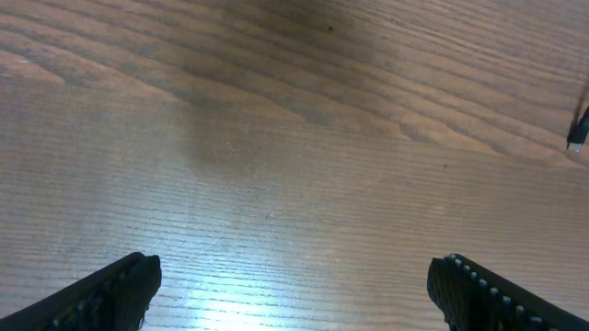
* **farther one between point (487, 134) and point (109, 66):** Point (487, 134).
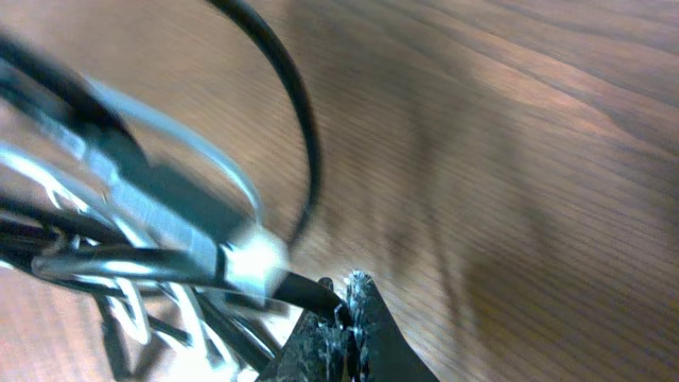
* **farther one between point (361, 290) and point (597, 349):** Point (597, 349).
